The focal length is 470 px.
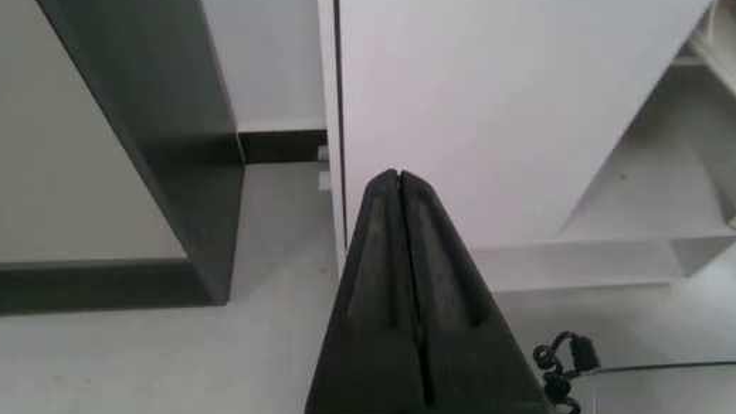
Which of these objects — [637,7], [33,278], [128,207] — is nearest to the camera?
[637,7]

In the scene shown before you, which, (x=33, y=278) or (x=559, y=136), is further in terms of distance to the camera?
(x=33, y=278)

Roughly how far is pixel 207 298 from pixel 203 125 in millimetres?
238

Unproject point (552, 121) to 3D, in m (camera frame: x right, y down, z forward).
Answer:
(0.158, -0.074, 0.400)

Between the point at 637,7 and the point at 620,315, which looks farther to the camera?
the point at 620,315

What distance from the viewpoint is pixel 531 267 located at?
2.193 feet

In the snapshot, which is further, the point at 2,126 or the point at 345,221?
the point at 345,221

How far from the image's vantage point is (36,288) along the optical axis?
63.4 cm

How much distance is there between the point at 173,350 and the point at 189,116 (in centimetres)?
31.5

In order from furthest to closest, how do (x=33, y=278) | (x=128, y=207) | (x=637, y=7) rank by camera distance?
1. (x=33, y=278)
2. (x=128, y=207)
3. (x=637, y=7)

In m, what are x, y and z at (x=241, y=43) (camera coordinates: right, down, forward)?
(-0.172, -0.223, 0.626)

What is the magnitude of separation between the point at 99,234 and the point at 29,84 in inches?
7.84

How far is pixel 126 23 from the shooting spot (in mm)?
378

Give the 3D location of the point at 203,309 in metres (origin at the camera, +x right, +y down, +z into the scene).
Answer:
(-0.233, 0.146, 0.652)

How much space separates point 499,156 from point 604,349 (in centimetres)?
37.2

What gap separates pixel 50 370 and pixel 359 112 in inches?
21.71

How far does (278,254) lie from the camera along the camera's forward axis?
0.704 metres

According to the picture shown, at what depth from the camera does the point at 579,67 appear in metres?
0.356

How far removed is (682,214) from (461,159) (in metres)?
0.345

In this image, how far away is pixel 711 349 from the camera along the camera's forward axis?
2.081 ft

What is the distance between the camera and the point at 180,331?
632 millimetres

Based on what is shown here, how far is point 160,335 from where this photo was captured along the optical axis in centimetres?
62.9

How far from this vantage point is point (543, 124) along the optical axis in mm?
402
